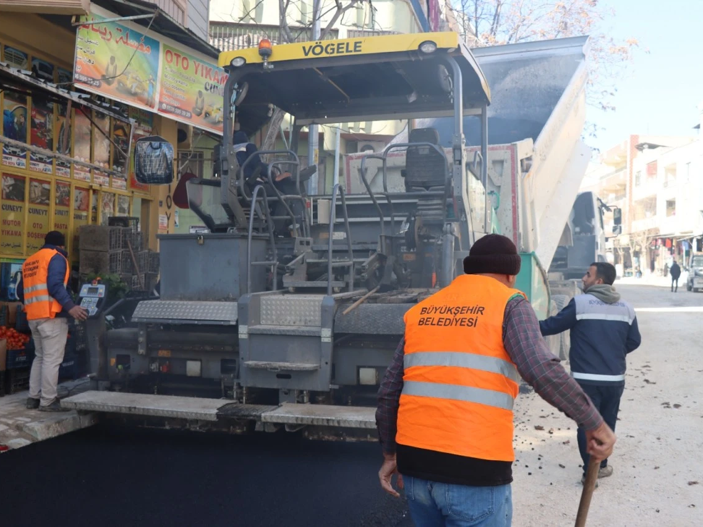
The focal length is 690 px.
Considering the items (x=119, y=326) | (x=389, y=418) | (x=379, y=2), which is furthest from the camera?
(x=379, y=2)

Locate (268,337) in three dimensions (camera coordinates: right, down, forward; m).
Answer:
(-0.57, 0.51, 4.79)

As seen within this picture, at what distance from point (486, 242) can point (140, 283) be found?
300 inches

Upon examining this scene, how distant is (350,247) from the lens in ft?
17.7

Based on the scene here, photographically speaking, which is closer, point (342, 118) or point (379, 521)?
point (379, 521)

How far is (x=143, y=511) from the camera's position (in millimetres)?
4076

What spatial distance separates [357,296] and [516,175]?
10.7 feet

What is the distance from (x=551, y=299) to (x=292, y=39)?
20.3 feet

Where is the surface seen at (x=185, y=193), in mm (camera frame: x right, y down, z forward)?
(-1609, -682, 6705)

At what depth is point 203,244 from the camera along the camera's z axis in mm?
5361

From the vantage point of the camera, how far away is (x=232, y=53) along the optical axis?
5.77 metres

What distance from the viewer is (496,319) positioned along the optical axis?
2.28 metres

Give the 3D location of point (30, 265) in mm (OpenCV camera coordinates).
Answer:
(-2897, 17, 6258)

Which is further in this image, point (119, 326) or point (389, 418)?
point (119, 326)

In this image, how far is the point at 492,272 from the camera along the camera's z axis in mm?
2497

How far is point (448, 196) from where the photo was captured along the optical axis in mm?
5815

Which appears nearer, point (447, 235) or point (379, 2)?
point (447, 235)

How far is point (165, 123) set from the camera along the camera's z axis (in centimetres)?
1207

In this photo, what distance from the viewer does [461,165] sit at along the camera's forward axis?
5339 mm

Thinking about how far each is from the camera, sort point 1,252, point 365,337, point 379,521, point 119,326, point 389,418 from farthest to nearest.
point 1,252
point 119,326
point 365,337
point 379,521
point 389,418

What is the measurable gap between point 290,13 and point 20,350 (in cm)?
1536

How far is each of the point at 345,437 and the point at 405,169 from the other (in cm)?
264

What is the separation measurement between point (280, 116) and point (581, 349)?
6.80 metres
